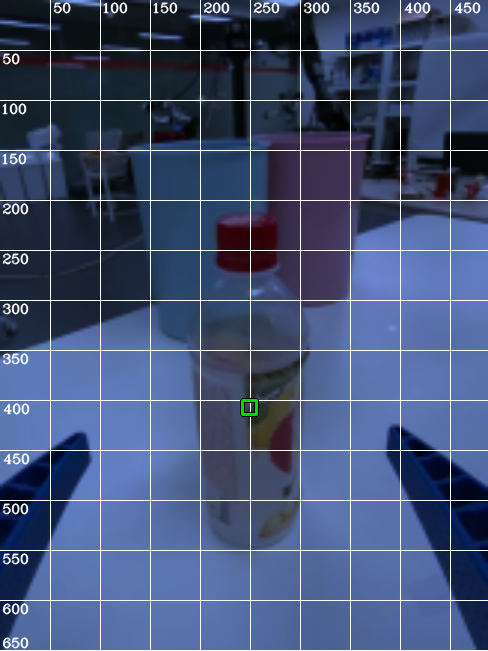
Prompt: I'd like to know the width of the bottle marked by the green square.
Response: 6.2 cm

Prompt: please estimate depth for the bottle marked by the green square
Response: 21.0 cm

